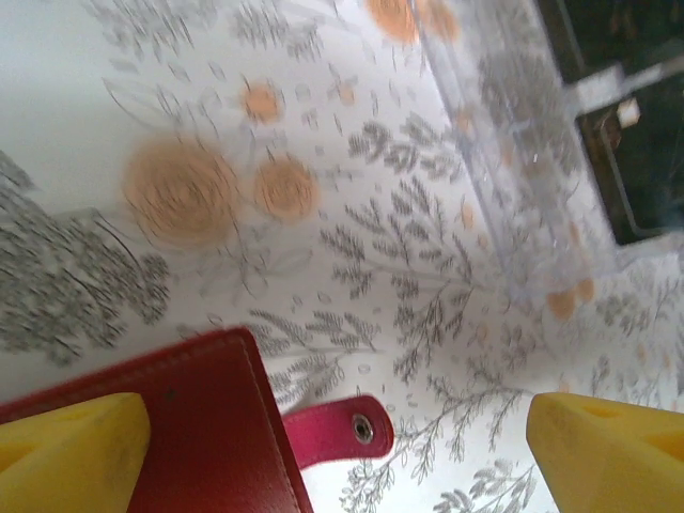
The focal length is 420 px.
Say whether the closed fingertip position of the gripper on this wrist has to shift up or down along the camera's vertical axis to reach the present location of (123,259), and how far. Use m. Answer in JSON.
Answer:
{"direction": "up", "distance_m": 0.034}

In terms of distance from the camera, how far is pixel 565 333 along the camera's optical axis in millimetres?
291

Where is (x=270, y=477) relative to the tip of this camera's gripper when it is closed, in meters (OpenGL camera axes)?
(-0.025, -0.034, -0.035)

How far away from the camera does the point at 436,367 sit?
21.1 cm

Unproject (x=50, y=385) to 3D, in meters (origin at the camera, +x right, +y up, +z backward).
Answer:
(-0.085, -0.037, -0.119)

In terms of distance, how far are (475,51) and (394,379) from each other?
221 millimetres

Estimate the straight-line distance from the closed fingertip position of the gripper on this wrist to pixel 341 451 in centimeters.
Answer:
6.4

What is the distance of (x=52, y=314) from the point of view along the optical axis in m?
0.122

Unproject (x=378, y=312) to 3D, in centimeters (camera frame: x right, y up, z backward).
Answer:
(1.5, -2.6, -19.5)

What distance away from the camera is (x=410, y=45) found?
0.792ft

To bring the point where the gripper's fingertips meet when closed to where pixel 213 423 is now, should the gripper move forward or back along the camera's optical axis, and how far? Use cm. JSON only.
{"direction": "forward", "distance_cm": 2.8}

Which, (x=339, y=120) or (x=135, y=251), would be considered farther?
(x=339, y=120)

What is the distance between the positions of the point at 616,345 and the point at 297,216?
0.989 feet

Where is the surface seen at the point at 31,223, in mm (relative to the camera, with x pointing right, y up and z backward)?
(-93, 10, -123)

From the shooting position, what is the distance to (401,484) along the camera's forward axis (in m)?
0.186

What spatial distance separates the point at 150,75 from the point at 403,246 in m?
0.132

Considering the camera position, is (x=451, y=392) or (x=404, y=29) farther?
(x=404, y=29)

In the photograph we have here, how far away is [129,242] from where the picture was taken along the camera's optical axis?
137 mm

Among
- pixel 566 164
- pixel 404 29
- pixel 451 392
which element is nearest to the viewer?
pixel 451 392

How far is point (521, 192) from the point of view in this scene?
11.28 inches

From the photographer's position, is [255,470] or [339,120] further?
[339,120]

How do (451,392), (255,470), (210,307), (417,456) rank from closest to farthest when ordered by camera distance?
(255,470), (210,307), (417,456), (451,392)

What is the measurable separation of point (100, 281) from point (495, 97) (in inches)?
9.95

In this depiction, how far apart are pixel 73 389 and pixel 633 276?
43.4 centimetres

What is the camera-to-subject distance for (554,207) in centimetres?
27.8

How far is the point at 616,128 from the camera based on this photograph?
0.796 ft

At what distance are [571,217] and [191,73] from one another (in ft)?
0.790
